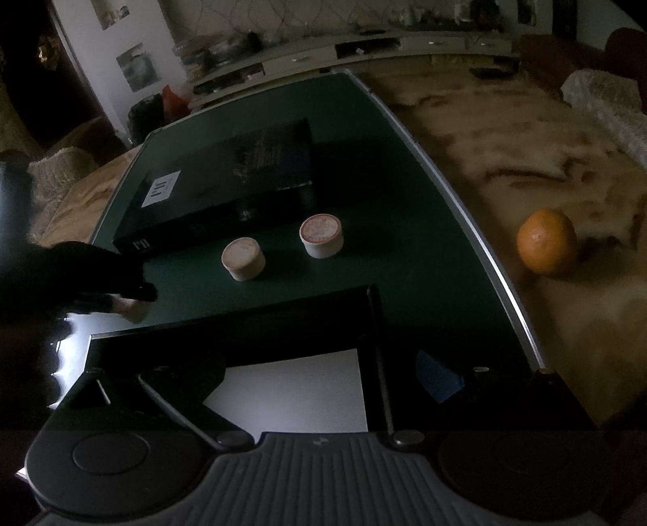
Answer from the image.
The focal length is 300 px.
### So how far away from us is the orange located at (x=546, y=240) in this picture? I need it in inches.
approx. 8.1 in

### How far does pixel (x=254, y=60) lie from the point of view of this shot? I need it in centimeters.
approx. 145.5 cm

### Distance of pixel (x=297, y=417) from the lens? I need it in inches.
approx. 8.1 in

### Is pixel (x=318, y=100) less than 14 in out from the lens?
no

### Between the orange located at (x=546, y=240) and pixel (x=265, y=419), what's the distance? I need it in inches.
approx. 10.8 in

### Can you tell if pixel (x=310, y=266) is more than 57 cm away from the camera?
no

